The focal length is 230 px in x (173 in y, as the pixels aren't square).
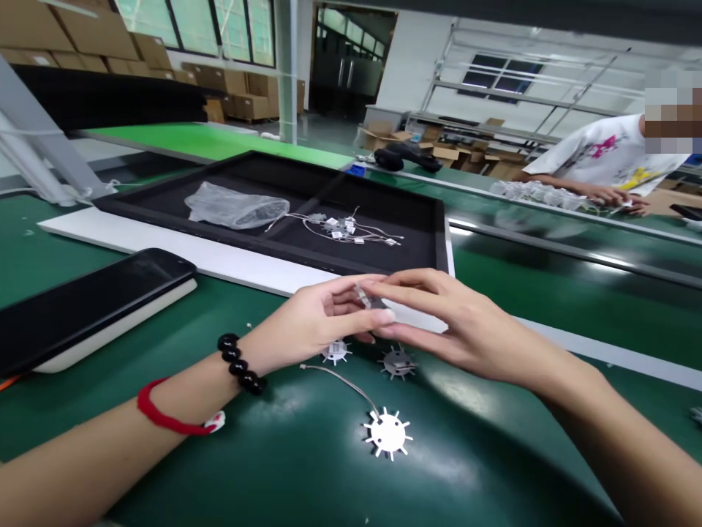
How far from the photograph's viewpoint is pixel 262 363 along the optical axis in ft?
0.52

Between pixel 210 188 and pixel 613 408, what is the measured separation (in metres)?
0.57

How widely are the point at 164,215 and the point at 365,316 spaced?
373mm

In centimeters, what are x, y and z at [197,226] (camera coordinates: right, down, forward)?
(-22.9, -7.3, 33.3)

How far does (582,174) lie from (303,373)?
1.44m

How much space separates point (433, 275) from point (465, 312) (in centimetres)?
4.7

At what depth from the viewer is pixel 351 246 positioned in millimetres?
373

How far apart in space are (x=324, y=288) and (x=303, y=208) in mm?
306

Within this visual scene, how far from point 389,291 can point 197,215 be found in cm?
34.8

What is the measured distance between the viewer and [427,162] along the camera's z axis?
2.816ft

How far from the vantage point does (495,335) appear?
153 mm

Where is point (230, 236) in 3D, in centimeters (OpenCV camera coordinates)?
(-17.8, -5.2, 33.3)

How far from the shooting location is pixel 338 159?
0.77 m

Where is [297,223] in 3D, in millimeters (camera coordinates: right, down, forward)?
(-93, -91, 394)

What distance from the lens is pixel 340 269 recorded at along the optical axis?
0.32m

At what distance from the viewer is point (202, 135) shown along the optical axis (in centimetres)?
78.9

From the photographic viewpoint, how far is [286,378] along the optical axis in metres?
0.23

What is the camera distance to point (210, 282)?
0.30 meters
